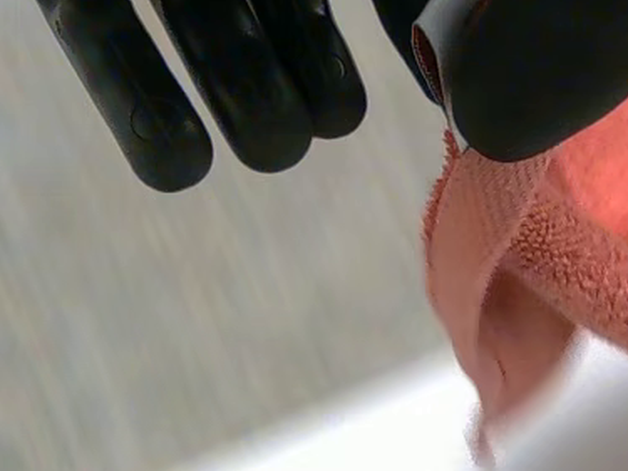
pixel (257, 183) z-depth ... 59.2 cm.
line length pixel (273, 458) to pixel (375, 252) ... 19.9 cm.
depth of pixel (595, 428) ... 42.2 cm.
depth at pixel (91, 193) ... 58.2 cm.
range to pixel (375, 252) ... 61.4 cm.
